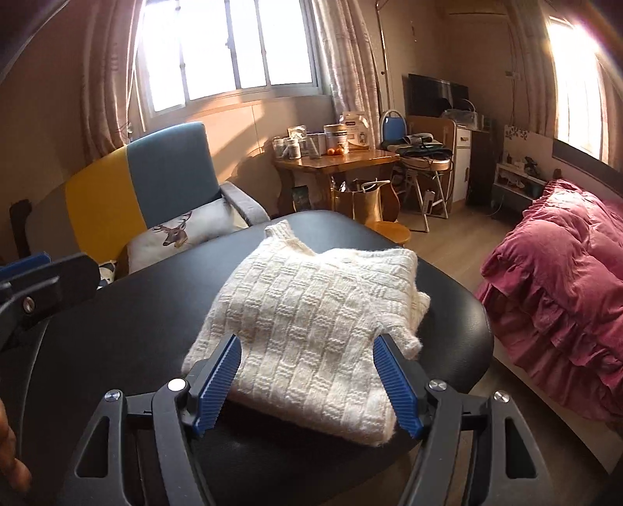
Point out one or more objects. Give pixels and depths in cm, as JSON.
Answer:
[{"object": "sweater", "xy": [311, 307], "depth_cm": 23.6}]

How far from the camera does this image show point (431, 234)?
4.750 ft

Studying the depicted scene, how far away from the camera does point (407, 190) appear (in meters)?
1.49

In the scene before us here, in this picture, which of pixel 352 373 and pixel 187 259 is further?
pixel 187 259

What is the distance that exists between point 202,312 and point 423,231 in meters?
1.52

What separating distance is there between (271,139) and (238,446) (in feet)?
4.77

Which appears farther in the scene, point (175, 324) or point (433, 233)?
point (433, 233)

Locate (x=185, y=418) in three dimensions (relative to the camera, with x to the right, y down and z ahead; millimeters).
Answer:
(-38, 46, 58)

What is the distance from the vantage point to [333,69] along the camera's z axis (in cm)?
104.7

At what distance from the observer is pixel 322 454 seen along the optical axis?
18.1cm

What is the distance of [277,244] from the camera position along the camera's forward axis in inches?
13.08

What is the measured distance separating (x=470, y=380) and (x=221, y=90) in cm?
159.6

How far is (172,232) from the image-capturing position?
800 millimetres

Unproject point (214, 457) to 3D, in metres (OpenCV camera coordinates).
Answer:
(-0.097, 0.194, 0.183)

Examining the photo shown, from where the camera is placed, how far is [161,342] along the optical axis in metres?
0.32

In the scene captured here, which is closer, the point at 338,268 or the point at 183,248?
the point at 338,268

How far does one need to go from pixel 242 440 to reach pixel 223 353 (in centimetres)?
17.5

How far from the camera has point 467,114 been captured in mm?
1305
